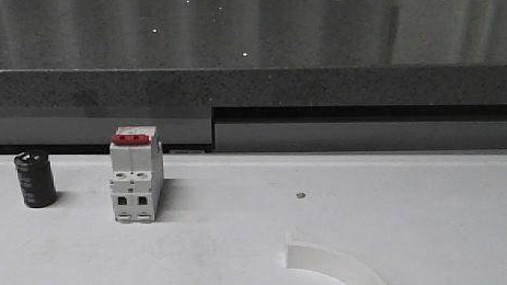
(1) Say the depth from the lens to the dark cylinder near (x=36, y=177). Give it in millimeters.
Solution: about 482 millimeters
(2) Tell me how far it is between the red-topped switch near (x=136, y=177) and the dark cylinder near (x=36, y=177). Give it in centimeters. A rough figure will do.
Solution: about 10 centimeters
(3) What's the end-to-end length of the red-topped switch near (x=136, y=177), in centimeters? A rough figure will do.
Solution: about 8 centimeters
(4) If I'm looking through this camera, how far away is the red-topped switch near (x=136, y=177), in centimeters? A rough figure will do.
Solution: about 45 centimeters
